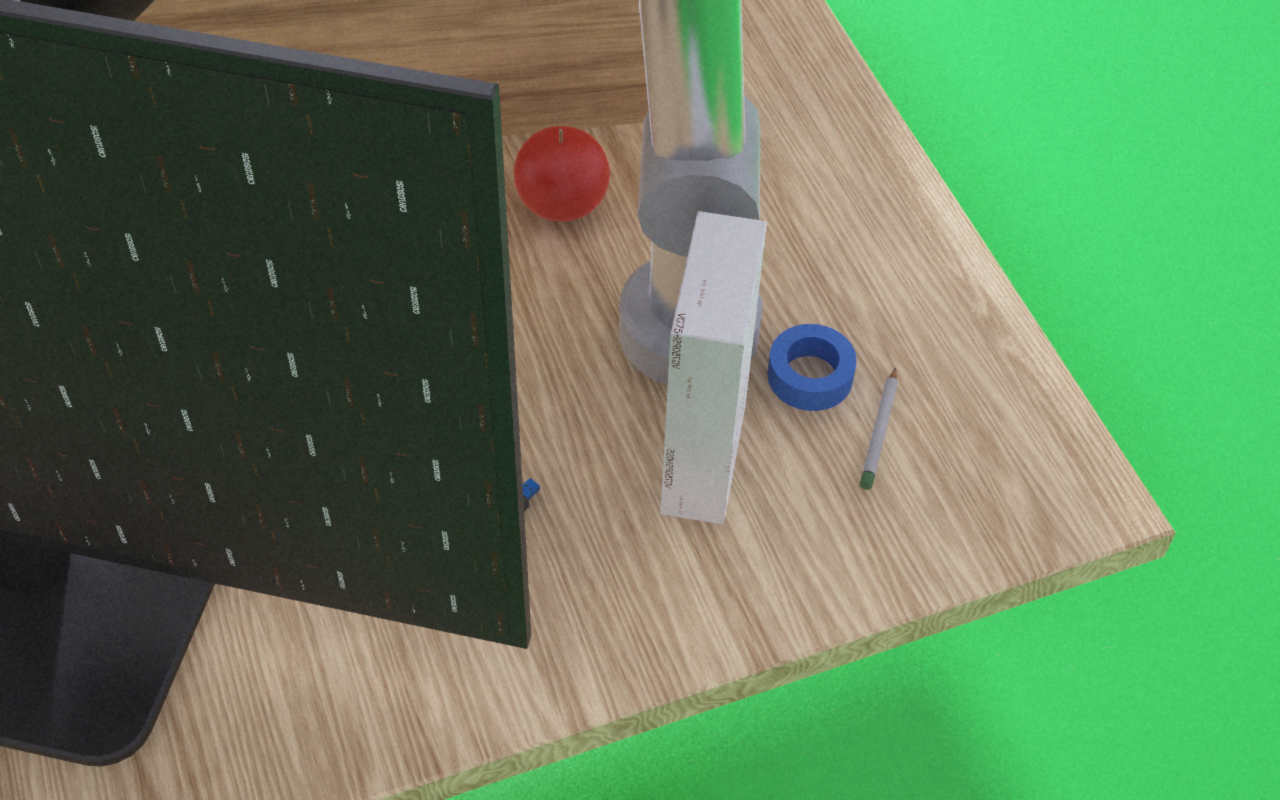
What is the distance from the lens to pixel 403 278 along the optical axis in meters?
0.655

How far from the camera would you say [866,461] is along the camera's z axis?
102.6 cm

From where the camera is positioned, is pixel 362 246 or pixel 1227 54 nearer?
pixel 362 246

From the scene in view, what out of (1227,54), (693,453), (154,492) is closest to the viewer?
(154,492)

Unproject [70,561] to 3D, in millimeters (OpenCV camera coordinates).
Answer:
(-317, 90, 969)

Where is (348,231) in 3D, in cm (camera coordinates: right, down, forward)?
(-10.7, -6.2, 64.0)

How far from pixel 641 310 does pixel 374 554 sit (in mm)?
290

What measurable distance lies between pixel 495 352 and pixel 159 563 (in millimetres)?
296

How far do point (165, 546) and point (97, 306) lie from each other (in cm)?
19.0

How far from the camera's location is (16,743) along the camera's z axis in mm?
904

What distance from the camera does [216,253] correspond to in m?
0.668

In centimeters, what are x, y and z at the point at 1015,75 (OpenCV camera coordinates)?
(49.5, -42.8, 229.2)

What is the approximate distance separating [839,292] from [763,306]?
0.051m

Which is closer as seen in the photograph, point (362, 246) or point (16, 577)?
point (362, 246)

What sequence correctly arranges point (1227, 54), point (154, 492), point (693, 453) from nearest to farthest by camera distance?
point (154, 492), point (693, 453), point (1227, 54)

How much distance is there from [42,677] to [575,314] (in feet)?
1.256

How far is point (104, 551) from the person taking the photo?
0.887m

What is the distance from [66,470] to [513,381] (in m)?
0.260

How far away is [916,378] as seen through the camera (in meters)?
1.071

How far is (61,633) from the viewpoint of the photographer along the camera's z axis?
37.07 inches

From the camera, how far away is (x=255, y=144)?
2.013 feet

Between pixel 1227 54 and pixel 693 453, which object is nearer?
pixel 693 453

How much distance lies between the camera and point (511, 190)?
1.159 meters
